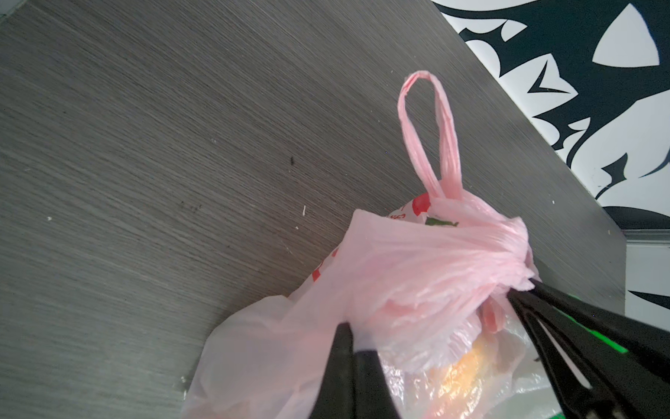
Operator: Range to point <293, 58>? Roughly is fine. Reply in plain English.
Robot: In camera coordinates, point <293, 58> has a depth of 27 cm.
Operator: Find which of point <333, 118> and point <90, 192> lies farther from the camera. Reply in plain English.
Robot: In this photo, of point <333, 118> and point <90, 192>, the more distant one is point <333, 118>.
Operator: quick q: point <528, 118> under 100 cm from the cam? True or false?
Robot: True.
